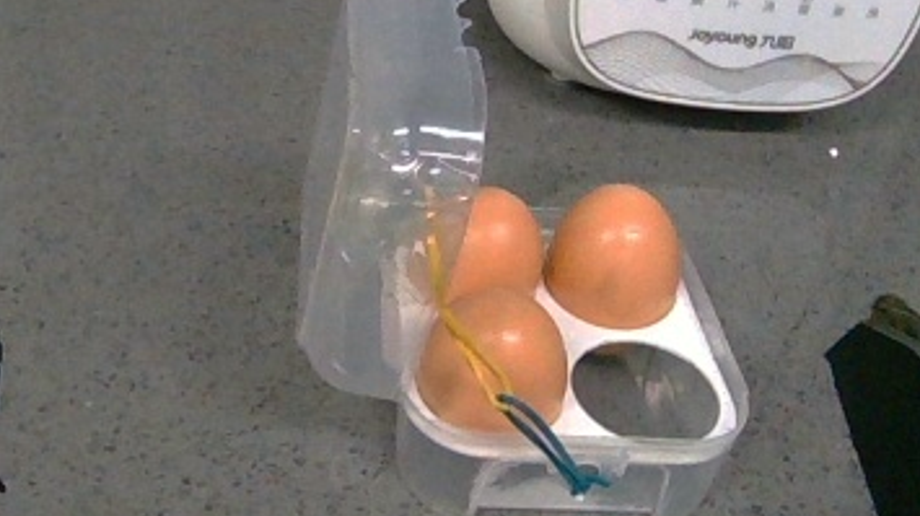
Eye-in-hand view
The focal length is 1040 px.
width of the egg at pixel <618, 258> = 3.9 centimeters.
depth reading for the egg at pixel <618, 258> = 30.8 centimeters.
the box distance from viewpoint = 29.0 centimeters.
